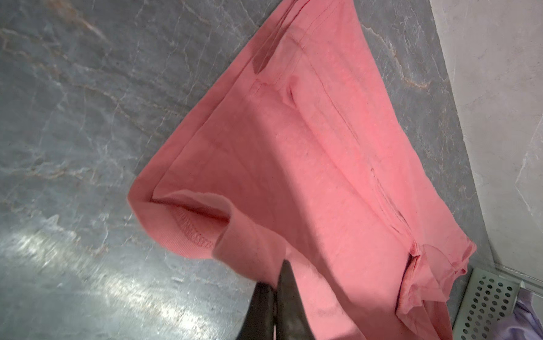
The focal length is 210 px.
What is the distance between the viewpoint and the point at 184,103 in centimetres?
16.0

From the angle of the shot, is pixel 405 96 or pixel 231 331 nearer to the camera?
pixel 231 331

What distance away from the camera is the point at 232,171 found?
0.184 m

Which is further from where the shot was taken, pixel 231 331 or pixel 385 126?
pixel 385 126

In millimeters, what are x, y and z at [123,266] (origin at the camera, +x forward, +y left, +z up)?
(158, 109, -66)

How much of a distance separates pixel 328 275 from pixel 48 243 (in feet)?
0.851

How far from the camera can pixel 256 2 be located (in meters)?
0.174

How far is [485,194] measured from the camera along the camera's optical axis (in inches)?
20.35

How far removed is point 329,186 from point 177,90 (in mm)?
179

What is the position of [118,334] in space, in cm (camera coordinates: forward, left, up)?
(16.4, 11.5, -11.5)

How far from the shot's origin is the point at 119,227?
0.153m

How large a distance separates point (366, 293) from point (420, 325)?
0.168 meters

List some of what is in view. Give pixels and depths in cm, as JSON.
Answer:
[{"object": "grey marbled tabletop", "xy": [78, 111], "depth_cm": 13.3}, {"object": "salmon-pink t-shirt", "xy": [300, 142], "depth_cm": 21.1}]

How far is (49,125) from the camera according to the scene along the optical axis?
12.8 centimetres

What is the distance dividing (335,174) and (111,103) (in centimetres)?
21.5

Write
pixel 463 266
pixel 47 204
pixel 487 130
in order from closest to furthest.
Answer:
pixel 47 204 → pixel 487 130 → pixel 463 266

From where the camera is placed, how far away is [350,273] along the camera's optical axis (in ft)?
0.930

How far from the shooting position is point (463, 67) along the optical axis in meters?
0.350
